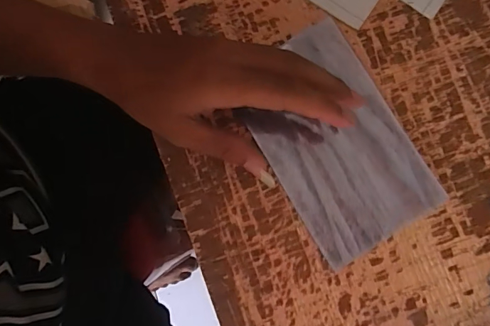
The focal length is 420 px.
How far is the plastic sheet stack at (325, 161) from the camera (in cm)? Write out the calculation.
Endpoints: (283, 44), (401, 228)
Actual span ≈ 17.1 cm
Span in pixels = √((401 - 283)² + (228 - 44)²) = 219 px
Depth = focal length · actual span / span in pixels = 420 · 17.1 / 219 = 32.8 cm
